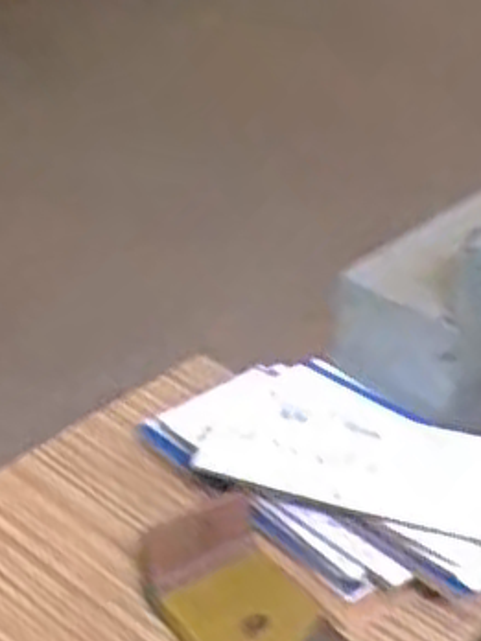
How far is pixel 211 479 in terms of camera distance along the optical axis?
984mm

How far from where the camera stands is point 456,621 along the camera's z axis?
36.26 inches

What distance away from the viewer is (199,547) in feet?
3.085

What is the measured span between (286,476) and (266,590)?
0.323 feet

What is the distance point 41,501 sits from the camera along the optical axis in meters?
1.012

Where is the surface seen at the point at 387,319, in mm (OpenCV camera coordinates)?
(128, 0, 1060)

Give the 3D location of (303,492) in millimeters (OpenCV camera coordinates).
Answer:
(50, 137, 959)

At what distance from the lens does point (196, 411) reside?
111.2cm

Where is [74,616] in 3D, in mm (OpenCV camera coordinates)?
(-132, 233, 941)

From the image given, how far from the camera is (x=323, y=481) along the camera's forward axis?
37.91 inches

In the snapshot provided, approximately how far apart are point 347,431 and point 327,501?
0.081 metres

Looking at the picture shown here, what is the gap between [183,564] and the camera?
93.4 centimetres

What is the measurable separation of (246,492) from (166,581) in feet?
0.314

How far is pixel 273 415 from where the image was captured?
1023mm

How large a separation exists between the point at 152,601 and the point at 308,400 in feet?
0.775

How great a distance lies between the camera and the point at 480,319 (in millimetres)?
1024
